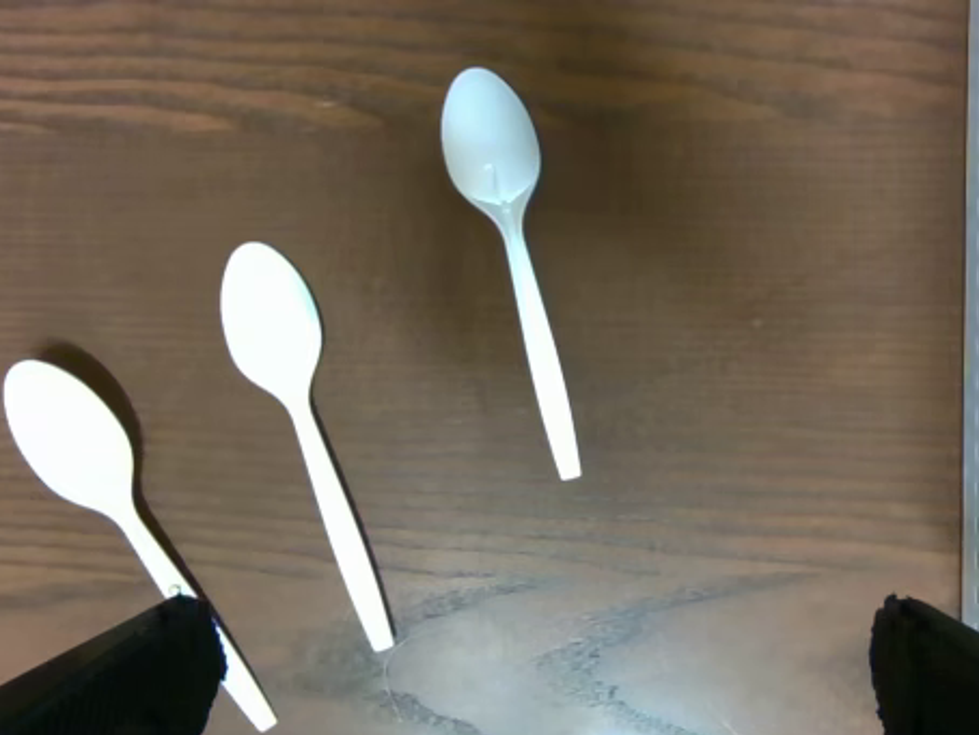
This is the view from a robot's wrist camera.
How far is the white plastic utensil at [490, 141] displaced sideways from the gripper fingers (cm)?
1.8 cm to the left
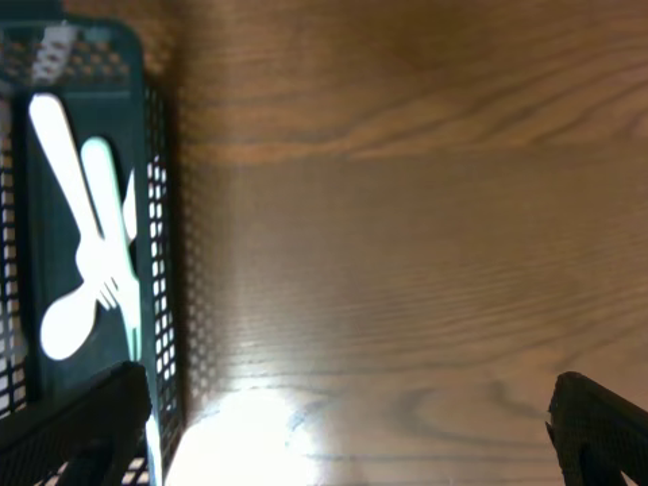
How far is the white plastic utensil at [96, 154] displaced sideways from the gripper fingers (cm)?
18.4 cm to the left
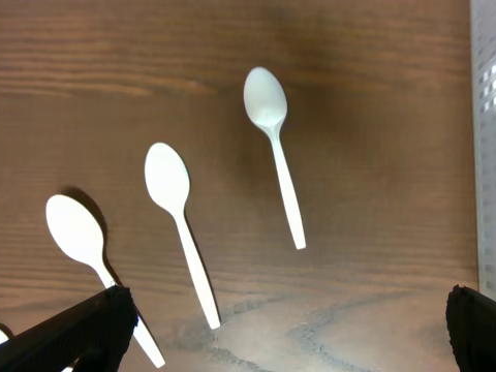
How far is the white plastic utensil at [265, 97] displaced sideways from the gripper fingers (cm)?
1.9 cm to the left
